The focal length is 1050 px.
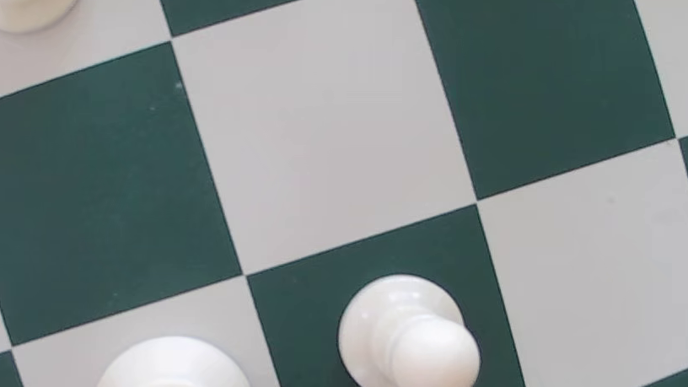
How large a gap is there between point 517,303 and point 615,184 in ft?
0.081

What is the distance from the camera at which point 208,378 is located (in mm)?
141

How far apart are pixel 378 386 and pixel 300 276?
2.0 centimetres

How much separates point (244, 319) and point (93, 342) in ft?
0.073

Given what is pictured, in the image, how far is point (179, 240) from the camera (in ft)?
0.490

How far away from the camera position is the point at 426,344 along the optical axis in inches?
4.93

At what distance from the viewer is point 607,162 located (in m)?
0.157

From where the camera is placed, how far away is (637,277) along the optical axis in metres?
0.158

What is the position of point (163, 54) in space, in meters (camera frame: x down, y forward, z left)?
(-0.021, 0.149, 0.026)

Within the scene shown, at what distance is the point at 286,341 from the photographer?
151 millimetres

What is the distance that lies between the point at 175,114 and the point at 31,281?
32 mm

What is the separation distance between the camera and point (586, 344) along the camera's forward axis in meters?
0.157

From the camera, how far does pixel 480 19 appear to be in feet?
0.509

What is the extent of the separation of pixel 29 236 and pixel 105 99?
0.023 m

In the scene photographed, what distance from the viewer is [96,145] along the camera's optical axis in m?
0.148

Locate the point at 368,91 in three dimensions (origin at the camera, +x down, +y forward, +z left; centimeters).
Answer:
(-1.5, 15.3, -0.4)

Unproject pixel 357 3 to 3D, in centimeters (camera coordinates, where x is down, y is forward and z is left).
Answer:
(-2.8, 15.3, -0.2)

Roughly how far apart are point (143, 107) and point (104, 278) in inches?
1.01
